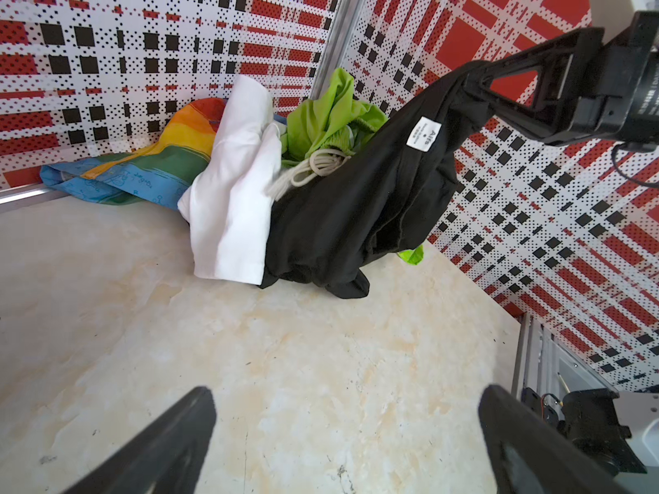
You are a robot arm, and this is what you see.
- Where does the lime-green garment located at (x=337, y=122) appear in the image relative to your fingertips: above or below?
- above
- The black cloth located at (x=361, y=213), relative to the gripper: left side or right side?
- right
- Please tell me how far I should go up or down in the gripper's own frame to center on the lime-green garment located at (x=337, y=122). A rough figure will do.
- up: 6 centimeters
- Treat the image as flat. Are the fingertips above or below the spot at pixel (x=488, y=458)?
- above
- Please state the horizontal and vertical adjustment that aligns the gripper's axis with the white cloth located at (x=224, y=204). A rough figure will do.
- left: 16 centimeters, then down: 3 centimeters
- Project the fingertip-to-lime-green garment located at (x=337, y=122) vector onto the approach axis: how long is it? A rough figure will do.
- 31 centimeters
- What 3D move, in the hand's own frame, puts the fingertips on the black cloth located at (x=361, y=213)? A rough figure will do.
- right: 2 centimeters, then down: 2 centimeters, then forward: 23 centimeters
